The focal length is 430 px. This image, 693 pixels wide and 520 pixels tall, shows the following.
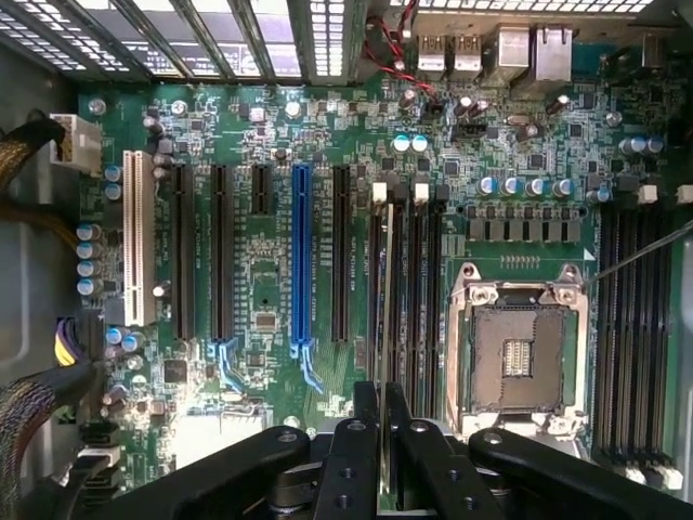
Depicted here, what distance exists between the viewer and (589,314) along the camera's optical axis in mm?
231

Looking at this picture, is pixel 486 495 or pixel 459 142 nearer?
pixel 486 495

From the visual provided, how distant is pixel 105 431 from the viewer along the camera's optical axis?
8.63 inches

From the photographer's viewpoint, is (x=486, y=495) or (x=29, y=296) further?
(x=29, y=296)

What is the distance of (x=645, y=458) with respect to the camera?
0.745 feet

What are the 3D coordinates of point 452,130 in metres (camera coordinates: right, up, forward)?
(0.055, 0.070, 0.221)

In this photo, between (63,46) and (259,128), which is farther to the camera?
(259,128)

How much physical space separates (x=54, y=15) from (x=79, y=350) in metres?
0.134

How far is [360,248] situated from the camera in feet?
0.740

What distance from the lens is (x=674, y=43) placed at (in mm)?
209

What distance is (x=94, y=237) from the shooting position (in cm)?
21.7

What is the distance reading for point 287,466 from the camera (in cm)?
9.5

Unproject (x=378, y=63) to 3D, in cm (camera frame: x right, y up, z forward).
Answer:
(1.6, 9.9, 20.8)

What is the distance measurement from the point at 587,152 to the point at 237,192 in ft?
0.615

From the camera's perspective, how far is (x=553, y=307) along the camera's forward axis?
8.98 inches

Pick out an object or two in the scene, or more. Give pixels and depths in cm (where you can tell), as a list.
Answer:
- empty processor socket (519, 352): 22.9 cm
- ram (388, 326)

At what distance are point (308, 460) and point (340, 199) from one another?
0.141 meters

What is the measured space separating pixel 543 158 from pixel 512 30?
6.6cm
